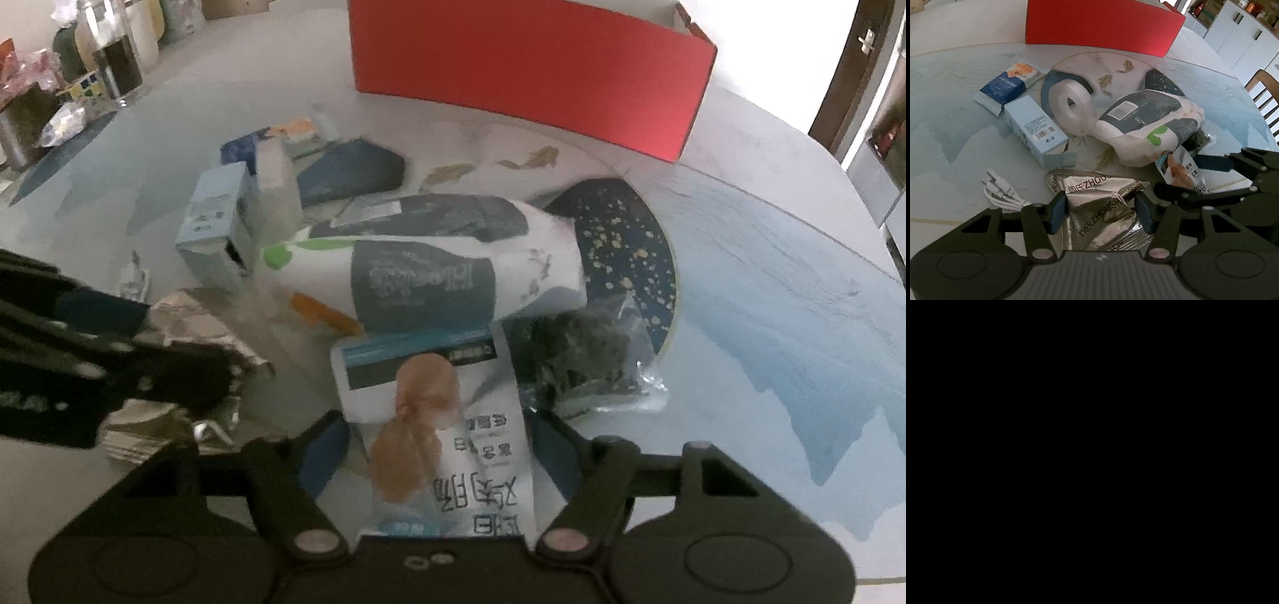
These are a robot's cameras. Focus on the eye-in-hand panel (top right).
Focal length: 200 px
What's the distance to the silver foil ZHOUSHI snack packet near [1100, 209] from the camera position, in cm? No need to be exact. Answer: Depth: 14 cm.
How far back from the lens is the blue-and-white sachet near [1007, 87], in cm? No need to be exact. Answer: Roughly 22 cm from the viewpoint.
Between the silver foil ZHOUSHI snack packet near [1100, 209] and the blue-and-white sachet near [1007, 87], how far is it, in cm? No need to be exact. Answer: About 18 cm, straight-line.
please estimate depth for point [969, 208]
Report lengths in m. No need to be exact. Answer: It's 0.15 m away.
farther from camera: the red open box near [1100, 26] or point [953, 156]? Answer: The red open box near [1100, 26] lies farther out.
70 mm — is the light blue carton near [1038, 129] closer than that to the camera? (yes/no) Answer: no
